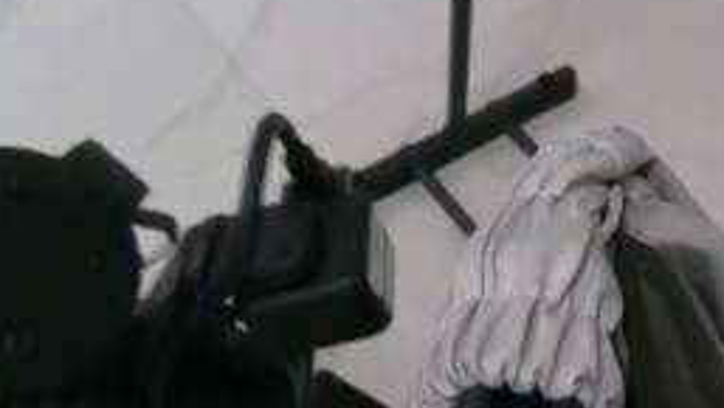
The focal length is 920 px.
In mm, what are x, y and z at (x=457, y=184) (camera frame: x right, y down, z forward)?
(129, -26, 1197)

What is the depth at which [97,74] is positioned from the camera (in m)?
1.34

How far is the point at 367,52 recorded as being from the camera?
1341mm

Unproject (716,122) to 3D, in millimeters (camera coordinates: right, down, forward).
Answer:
(499, -118, 1230)

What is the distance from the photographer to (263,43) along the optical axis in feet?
4.46

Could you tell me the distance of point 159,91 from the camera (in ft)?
4.35

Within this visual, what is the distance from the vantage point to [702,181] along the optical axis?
1173mm

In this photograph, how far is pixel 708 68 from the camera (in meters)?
1.29

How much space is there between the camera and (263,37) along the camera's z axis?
1.37m

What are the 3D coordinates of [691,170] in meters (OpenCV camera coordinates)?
(0.446, -0.048, 1.184)

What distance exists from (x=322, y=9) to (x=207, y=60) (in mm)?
186

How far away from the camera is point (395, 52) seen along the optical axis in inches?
52.70

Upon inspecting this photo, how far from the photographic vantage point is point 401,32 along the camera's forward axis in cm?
136.0
